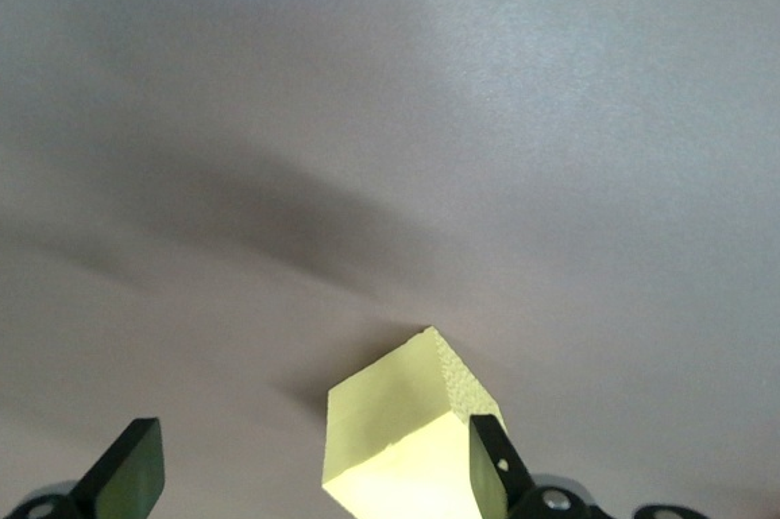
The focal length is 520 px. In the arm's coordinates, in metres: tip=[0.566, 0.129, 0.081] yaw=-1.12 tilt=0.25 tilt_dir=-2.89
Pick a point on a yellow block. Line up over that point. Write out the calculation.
Yellow block: pixel (408, 459)
Spot straight below the gripper: (335, 295)
Offset right in the image ≈ 0.032 m
Offset up in the image ≈ -0.046 m
Image right, in the arm's axes = (cos(yaw), sin(yaw)) = (cos(-1.12), sin(-1.12)) = (0.436, -0.900)
Image up, in the arm's axes = (-sin(yaw), cos(yaw)) = (0.900, 0.436)
Move = offset right × image right + offset up × image up = 0.032 × (0.436, -0.900) + (-0.046) × (0.900, 0.436) = (-0.027, -0.049) m
Target = tip + move = (0.566, 0.129) + (-0.027, -0.049) = (0.539, 0.080) m
Length of the move = √((-0.027)² + (-0.049)²) = 0.056 m
Lined up before moving (within 0.02 m)? 0.056 ≥ 0.02, so no
